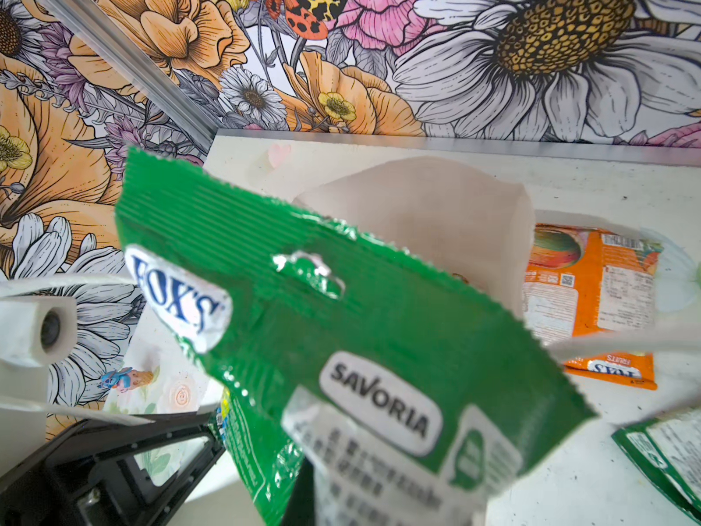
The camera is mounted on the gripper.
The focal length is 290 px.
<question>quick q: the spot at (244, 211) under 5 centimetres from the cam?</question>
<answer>Nope.</answer>
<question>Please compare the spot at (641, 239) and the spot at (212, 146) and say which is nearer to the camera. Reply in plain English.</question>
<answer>Weighing the spot at (641, 239) against the spot at (212, 146) for camera distance, the nearer is the spot at (641, 239).</answer>
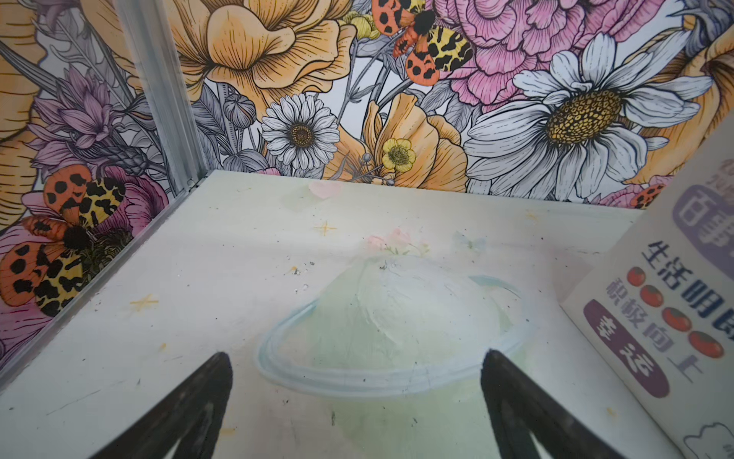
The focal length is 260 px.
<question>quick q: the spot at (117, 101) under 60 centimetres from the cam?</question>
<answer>Yep.</answer>
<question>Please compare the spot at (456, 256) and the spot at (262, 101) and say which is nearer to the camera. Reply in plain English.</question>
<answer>Weighing the spot at (456, 256) against the spot at (262, 101) for camera distance, the nearer is the spot at (456, 256).</answer>
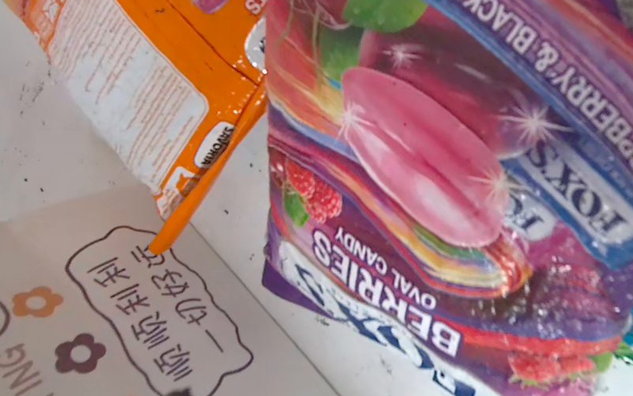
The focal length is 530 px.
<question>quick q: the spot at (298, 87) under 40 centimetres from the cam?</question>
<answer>Yep.</answer>
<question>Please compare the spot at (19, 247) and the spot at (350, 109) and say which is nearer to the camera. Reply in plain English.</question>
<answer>Weighing the spot at (19, 247) against the spot at (350, 109) for camera distance, the nearer is the spot at (350, 109).</answer>
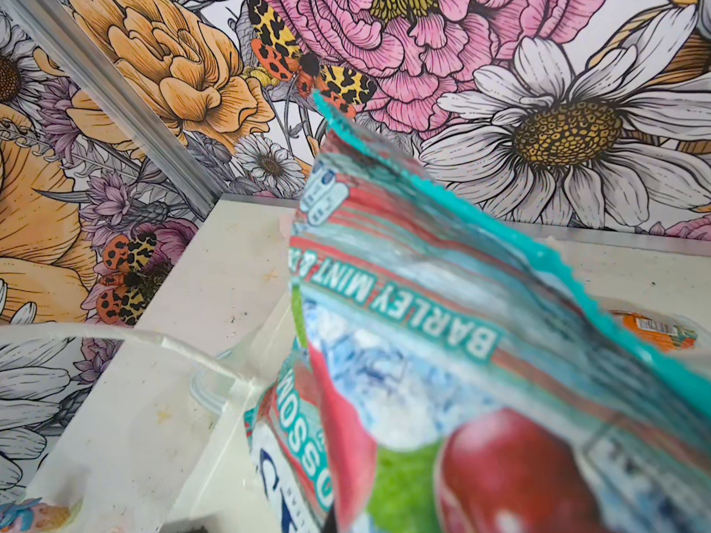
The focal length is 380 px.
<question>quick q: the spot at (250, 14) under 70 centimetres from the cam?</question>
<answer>Yep.</answer>
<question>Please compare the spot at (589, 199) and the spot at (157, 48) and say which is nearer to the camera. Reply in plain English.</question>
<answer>Weighing the spot at (589, 199) against the spot at (157, 48) for camera distance, the nearer is the spot at (589, 199).</answer>
